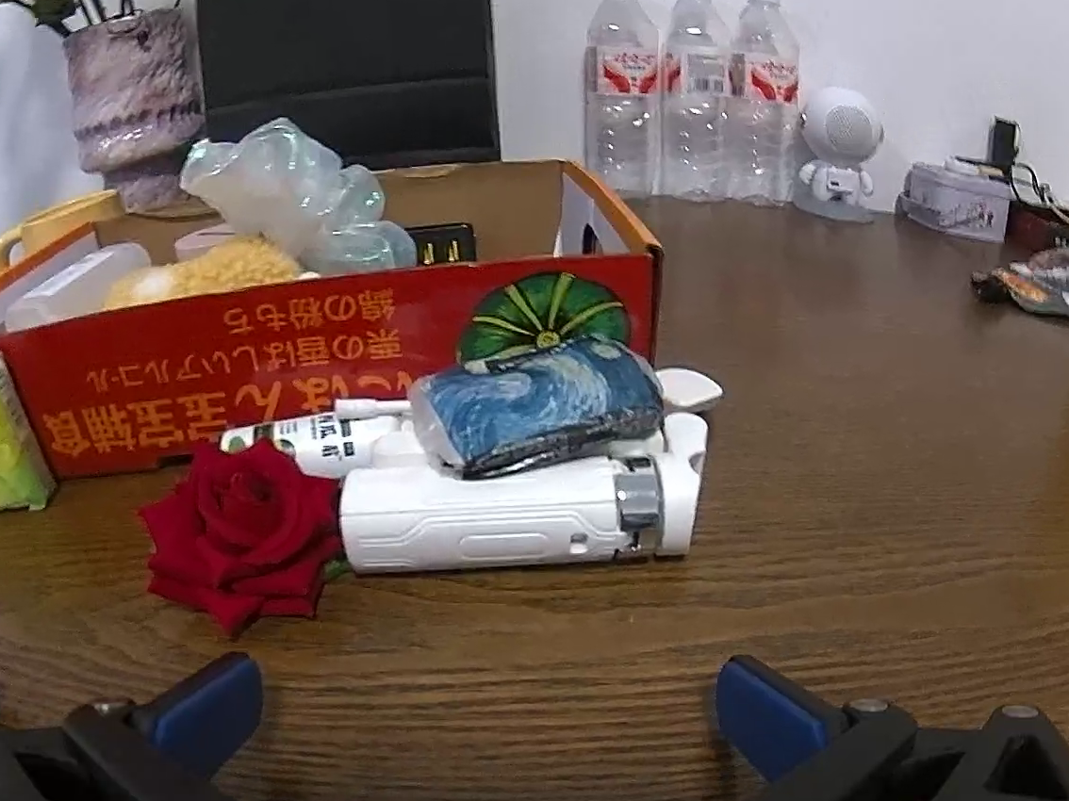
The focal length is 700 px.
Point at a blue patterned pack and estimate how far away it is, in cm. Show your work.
Position in the image: (544, 414)
Endpoints: (419, 436), (658, 380)
Span in the image = √((658 − 419)² + (436 − 380)²) = 245 px
Actual span ≈ 7.2 cm
Distance from the camera = focal length × actual span / span in the image = 700 × 7.2 / 245 = 20.6 cm
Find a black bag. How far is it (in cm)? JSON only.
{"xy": [346, 4], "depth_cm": 46.4}
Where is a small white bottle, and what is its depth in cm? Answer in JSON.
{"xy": [313, 442], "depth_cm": 22.5}
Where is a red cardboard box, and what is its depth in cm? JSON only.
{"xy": [266, 371], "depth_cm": 23.6}
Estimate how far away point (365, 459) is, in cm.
22.1
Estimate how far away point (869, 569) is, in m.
0.196
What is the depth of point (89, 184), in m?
0.659
